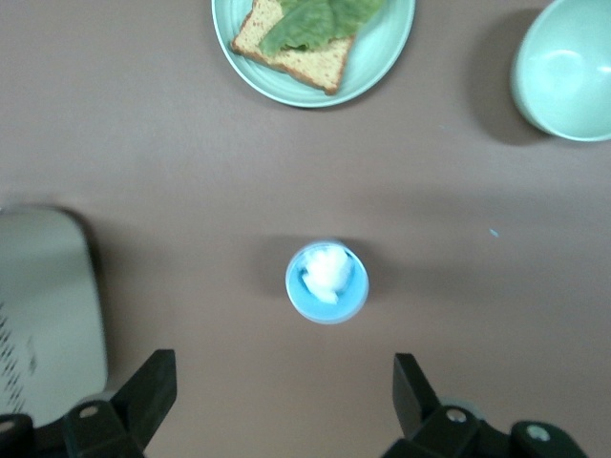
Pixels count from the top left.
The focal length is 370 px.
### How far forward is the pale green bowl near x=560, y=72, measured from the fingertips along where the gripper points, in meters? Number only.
0.228

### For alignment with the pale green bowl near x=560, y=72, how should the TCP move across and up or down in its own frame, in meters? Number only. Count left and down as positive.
-0.266, -0.207

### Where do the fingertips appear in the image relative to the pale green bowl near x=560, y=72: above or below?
below

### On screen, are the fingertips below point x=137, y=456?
no

